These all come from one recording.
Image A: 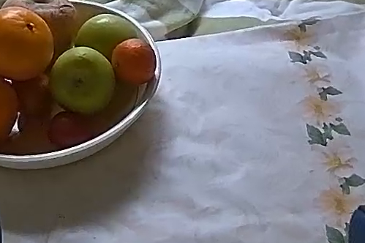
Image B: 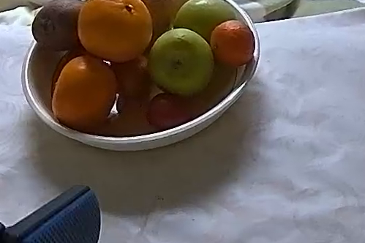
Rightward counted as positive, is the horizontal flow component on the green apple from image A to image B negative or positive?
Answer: positive
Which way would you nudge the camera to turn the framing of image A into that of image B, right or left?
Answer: left
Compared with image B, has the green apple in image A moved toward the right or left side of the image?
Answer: left
